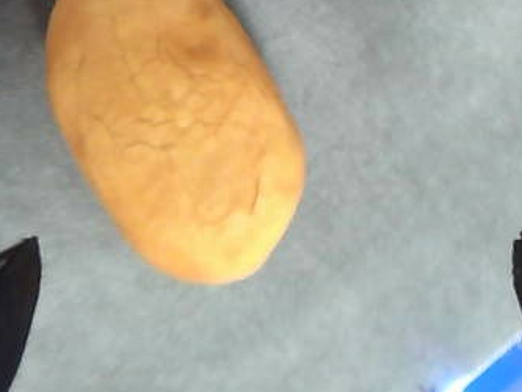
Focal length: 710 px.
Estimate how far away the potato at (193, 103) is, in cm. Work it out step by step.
Physical span ≈ 5.2 cm
Edge pixels: (80, 166), (262, 65)
Span in the image = √((262 − 80)² + (166 − 65)²) = 208 px
Depth = focal length × physical span / span in the image = 710 × 5.2 / 208 = 17.8 cm
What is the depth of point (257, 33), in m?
0.228
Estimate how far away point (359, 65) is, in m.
0.235
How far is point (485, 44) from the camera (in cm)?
24.3
